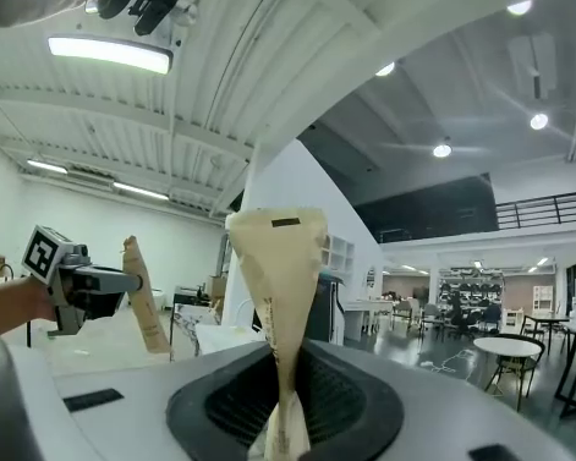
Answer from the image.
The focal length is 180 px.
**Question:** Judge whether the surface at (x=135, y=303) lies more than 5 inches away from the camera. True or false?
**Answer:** True

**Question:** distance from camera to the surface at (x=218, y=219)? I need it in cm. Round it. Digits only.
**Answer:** 497

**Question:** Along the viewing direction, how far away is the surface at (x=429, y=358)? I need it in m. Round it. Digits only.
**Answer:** 2.00

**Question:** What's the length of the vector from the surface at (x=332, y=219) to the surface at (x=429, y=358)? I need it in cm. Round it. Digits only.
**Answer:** 300

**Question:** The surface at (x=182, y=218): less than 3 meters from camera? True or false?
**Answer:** False

